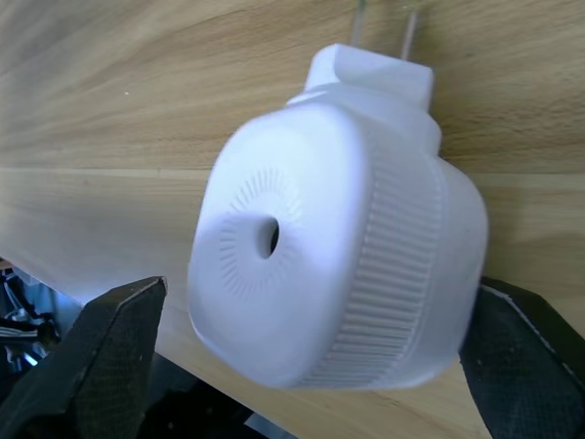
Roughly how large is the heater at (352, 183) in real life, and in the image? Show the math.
Real size ≈ 7.8 cm
Opposite edges: (308, 388), (381, 55)
Size in pixels = √((381 - 308)² + (388 - 55)²) = 341 px
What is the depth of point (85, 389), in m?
0.061
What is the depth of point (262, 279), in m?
0.085
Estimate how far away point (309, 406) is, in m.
0.150
